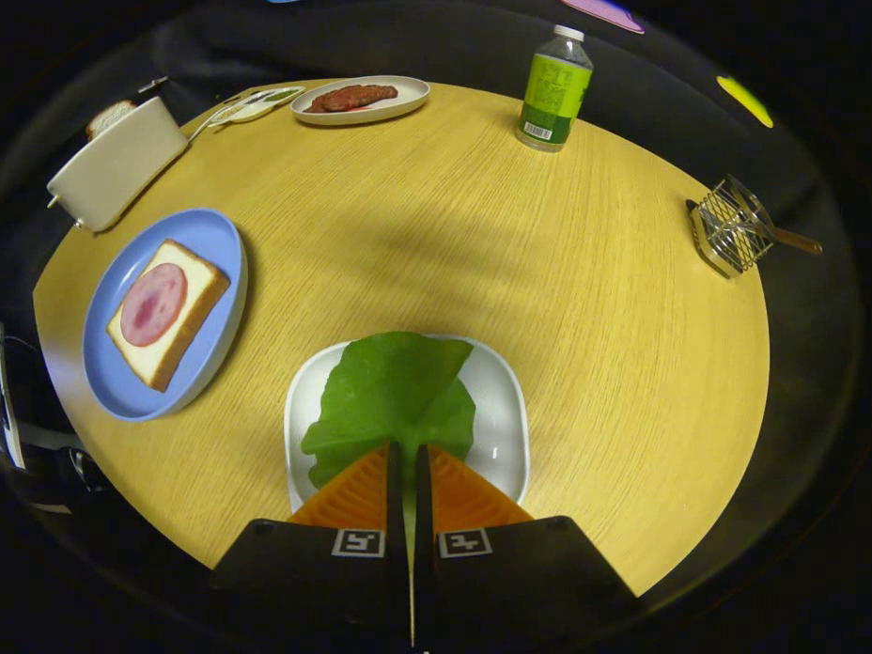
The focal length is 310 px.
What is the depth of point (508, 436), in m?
0.169
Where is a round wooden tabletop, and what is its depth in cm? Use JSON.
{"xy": [555, 288], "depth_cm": 20.9}
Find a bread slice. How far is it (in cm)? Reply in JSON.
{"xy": [203, 291], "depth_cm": 19.1}
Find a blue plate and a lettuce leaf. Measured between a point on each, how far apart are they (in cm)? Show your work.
Blue plate: pixel (217, 241), depth ≈ 22.1 cm
Lettuce leaf: pixel (392, 400), depth ≈ 16.2 cm
Offset in the image plane ≈ 20.7 cm
Depth offset = 22.1 − 16.2 = 5.9 cm
Total distance = √(offset in the image plane² + depth offset²) = √(20.7² + 5.9²) = 21.5 cm
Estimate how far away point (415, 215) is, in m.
0.241
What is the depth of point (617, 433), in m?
0.165
